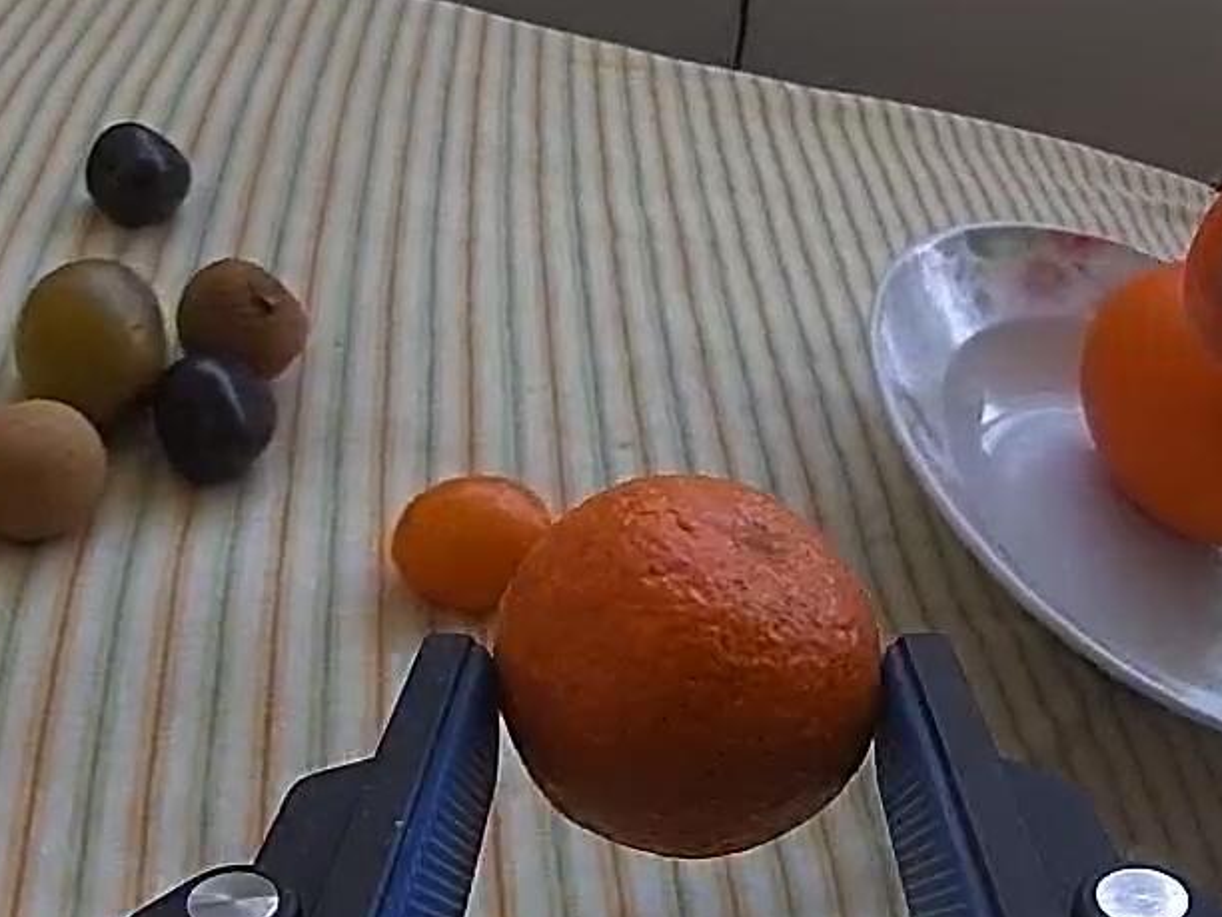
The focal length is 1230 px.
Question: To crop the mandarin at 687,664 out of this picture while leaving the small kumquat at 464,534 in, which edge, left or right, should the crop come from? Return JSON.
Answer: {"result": "right"}

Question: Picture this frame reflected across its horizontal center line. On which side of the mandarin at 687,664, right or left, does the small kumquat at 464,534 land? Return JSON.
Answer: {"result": "left"}

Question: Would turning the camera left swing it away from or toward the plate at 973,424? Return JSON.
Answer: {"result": "away from"}

